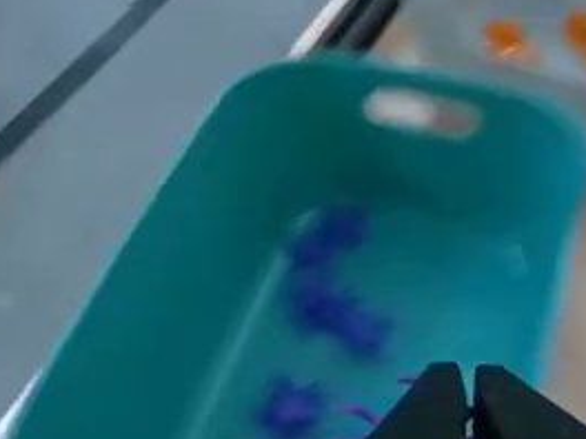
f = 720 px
(1) What's the extra depth of the surface at [178, 431] beyond the surface at [78, 331]?
Options: 0.048 m | 0.221 m | 0.022 m | 0.103 m
Solution: 0.048 m
(2) Give me the range from the camera to the surface at [189, 340].
Options: 0.097 m | 0.140 m | 0.200 m | 0.287 m
Solution: 0.287 m
(3) what is distance of the surface at [496, 160] to the camera
Options: 0.141 m | 0.288 m
Solution: 0.288 m
